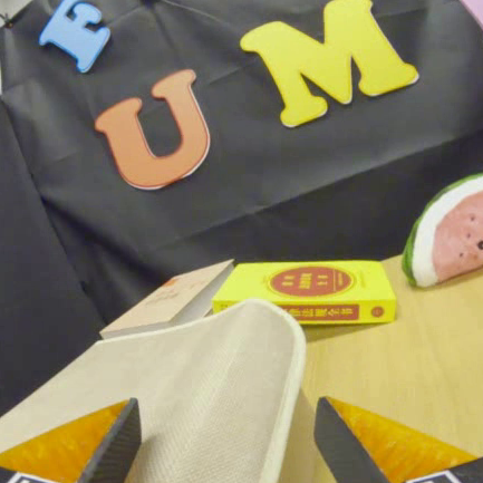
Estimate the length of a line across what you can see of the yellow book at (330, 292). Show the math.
True size: about 26.2 cm
Opposite edges: (216, 292), (394, 292)
Size in the image = 394 - 216 = 178 px
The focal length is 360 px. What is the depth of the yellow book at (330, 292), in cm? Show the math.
Depth = focal length * true size / size in the image = 360 * 26.2 / 178 = 53.0 cm
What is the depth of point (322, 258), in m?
0.855
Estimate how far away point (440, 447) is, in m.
0.086
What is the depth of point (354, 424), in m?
0.115
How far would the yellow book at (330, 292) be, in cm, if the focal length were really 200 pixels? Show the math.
Depth = focal length * true size / size in the image = 200 * 26.2 / 178 = 29.4 cm
